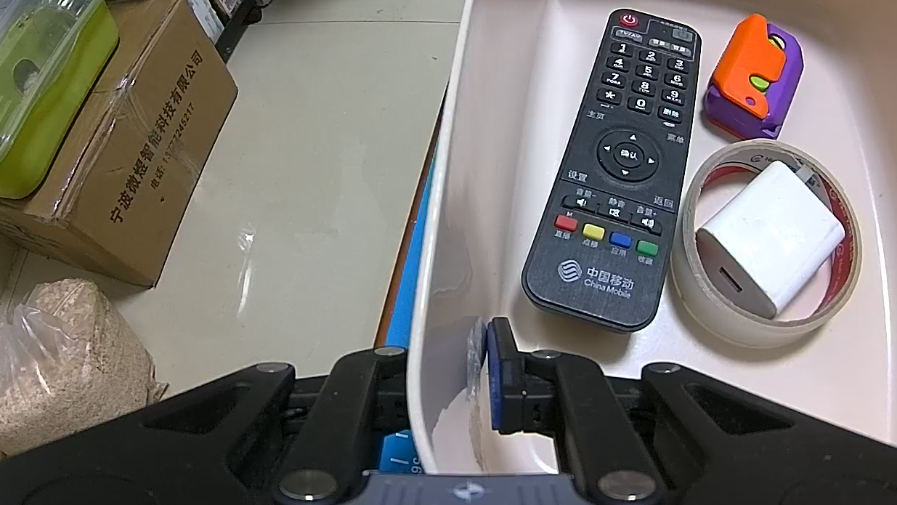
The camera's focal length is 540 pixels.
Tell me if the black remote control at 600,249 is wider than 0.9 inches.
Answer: Yes.
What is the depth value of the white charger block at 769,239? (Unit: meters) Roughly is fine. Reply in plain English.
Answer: From where the picture was taken, the white charger block at 769,239 is about 0.18 meters away.
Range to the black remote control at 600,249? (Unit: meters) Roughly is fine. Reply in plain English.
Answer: The black remote control at 600,249 appears at a camera distance of 0.19 meters.
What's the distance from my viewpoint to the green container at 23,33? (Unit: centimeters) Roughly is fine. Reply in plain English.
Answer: The camera sees the green container at 23,33 at a depth of 53 centimeters.
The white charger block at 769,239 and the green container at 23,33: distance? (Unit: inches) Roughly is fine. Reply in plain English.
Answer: Measured point to point, the white charger block at 769,239 and the green container at 23,33 are 33 inches apart.
